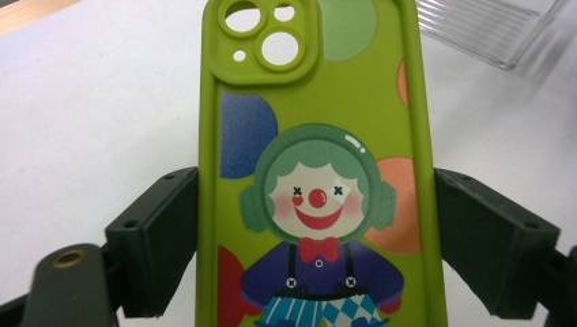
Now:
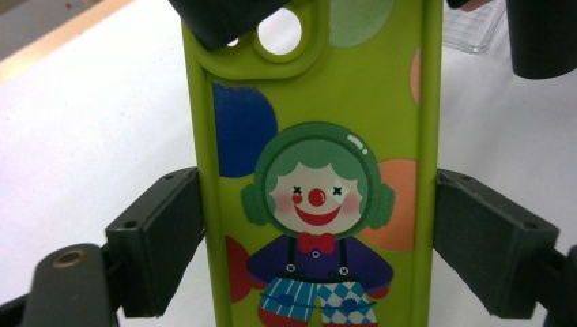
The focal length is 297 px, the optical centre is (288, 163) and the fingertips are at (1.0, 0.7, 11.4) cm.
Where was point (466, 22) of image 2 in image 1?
[496, 39]
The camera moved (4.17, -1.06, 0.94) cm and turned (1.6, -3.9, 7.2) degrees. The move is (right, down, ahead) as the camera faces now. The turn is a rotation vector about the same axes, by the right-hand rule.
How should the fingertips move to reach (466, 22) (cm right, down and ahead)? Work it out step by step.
In image 1: (496, 39)
Lens distortion: small
With the camera's turn undone = (496, 39) rotated by (-1.6, 3.9, -7.2) degrees = (507, 16)
Disparity in x = 507 - 466 = 41 px
Pixels from centre = 507 - 288 = 219 px
Depth = (focal length * move right - pixels from centre * move ahead) / disparity = (297 * 4.17 - 219 * 0.94) / 41 = (1238.49 - 205.86) / 41 = 1032.63 / 41 = 25.2 cm
Right of the camera ~ 15.3 cm
Down from the camera ~ -12.1 cm
From the fingertips = (right, down, depth) - fingertips = (15.3, -12.1, 25.2) - (1.0, 0.7, 11.4) = (14.3, -12.8, 13.8) cm
If I closed now, would that point be between the fingertips? no
